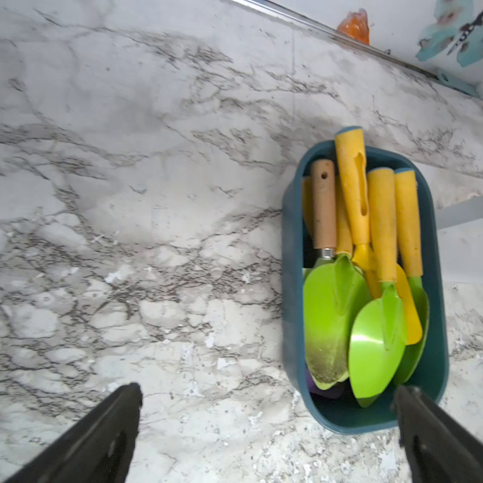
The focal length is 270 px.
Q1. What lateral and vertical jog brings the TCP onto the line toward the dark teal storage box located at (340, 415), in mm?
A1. right 65 mm and down 144 mm

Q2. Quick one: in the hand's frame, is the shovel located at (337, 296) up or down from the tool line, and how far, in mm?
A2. down 57 mm

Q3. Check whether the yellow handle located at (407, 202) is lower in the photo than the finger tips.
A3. nope

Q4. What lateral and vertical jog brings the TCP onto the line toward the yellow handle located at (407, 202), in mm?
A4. right 138 mm and up 4 mm

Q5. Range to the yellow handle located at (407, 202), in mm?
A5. 266 mm

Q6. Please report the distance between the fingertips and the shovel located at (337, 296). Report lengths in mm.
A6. 158 mm

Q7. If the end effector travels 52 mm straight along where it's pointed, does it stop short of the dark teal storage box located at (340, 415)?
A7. yep

